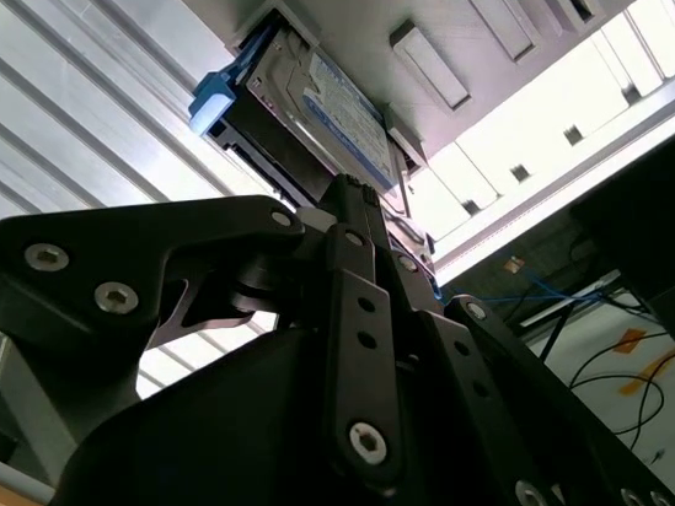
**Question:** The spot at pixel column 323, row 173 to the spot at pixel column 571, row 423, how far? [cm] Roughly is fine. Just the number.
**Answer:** 11

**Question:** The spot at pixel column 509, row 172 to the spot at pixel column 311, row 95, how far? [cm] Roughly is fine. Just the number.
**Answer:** 19

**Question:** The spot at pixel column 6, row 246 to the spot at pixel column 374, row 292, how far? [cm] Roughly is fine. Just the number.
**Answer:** 7

